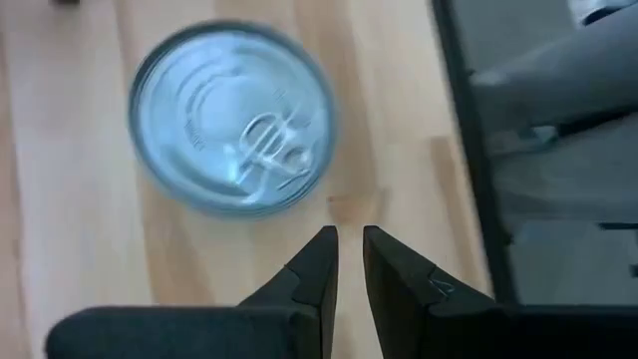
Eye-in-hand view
Which lies at a shorter distance from the camera: the point at column 154, row 300 or the point at column 336, row 236?
Answer:
The point at column 336, row 236.
Let me know the depth of the point at column 293, row 100.
Answer:
133 millimetres.
What's the as-the-crow-flies distance from the point at column 425, row 119 to the point at column 402, row 23?
Answer:
63 millimetres.
How far into the scene is the point at column 267, row 92, counting from the camera?
Answer:
131 millimetres.
